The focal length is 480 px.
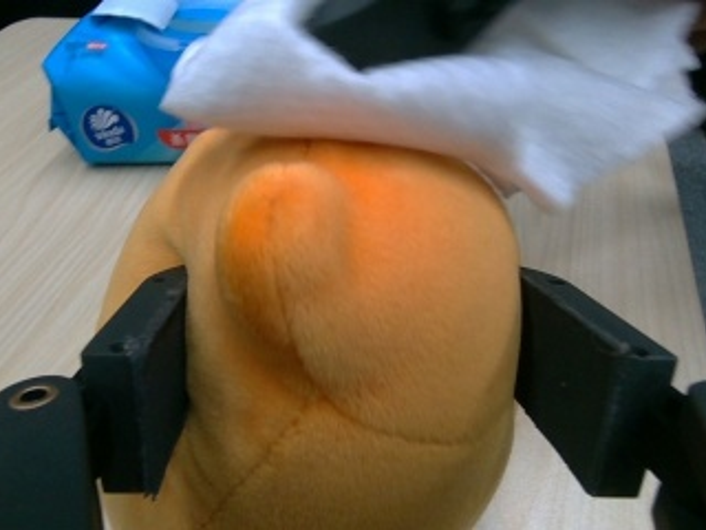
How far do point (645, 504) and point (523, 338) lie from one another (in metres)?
0.12

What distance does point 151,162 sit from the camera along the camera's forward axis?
0.961 feet

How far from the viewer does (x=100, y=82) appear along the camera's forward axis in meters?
0.26

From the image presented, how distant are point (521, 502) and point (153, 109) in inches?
10.19

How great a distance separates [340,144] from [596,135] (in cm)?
5.0

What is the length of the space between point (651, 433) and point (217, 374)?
0.07 metres

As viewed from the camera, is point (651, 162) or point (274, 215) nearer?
point (274, 215)

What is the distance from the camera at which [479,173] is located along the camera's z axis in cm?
10.4

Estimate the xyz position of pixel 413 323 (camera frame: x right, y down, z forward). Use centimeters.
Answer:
(0.8, 0.8, 7.0)

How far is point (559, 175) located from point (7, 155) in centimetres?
36.1

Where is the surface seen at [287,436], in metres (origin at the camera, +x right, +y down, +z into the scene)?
(-0.010, 0.025, 0.070)

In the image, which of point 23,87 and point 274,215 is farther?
point 23,87

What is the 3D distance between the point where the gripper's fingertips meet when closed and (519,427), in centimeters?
10.8

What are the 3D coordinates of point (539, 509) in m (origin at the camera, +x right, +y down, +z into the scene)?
(0.062, 0.082, 0.165)

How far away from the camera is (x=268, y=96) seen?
87 mm

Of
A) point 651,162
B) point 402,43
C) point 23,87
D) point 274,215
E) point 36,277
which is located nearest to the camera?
point 274,215

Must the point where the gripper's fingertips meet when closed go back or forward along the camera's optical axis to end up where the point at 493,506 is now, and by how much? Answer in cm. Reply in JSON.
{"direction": "forward", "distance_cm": 5.2}

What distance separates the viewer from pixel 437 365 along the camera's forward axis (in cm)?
7.1

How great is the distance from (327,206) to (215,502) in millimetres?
51

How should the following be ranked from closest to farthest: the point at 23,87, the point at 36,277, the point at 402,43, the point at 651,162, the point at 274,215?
1. the point at 274,215
2. the point at 402,43
3. the point at 36,277
4. the point at 651,162
5. the point at 23,87

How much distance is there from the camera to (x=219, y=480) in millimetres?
74

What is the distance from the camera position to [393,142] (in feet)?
0.32

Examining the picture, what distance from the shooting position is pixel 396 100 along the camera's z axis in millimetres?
89

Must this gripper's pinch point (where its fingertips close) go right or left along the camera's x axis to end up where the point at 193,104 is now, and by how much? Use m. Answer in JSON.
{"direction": "left", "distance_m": 0.029}

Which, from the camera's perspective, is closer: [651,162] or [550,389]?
[550,389]

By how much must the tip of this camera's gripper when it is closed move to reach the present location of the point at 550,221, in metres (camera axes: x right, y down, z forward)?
(0.101, -0.030, 0.141)

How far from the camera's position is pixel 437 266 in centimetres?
7.1
